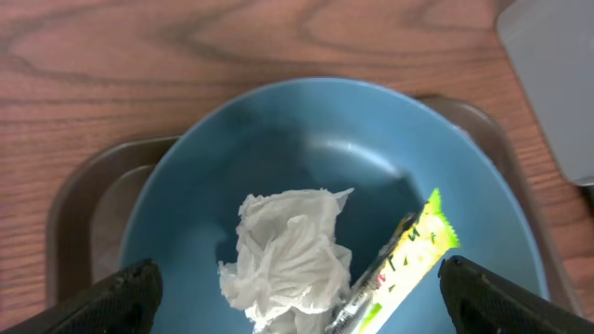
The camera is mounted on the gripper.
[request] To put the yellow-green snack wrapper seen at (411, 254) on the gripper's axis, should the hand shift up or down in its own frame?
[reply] down
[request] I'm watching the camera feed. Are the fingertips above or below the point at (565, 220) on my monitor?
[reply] below
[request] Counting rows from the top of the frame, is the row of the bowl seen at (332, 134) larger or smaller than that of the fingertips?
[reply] smaller
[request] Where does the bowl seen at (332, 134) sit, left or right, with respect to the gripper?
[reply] right
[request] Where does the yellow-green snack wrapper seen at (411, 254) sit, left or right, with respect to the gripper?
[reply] right
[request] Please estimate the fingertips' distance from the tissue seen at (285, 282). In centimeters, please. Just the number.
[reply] 4.2
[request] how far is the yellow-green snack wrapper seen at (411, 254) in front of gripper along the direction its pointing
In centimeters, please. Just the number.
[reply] 6.3
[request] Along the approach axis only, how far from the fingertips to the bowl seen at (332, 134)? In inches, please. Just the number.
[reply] 4.2
